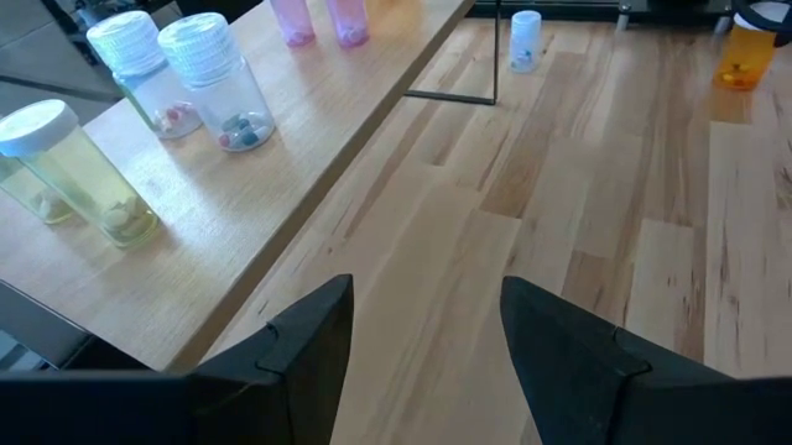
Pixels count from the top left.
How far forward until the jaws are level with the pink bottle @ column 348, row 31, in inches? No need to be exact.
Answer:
About 8 in along the axis.
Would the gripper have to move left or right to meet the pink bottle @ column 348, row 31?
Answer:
I'm going with left.
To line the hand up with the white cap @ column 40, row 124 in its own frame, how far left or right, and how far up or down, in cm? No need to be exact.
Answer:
It's 14 cm to the left and 4 cm up.
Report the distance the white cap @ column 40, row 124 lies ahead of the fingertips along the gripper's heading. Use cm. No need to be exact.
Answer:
5 cm forward.
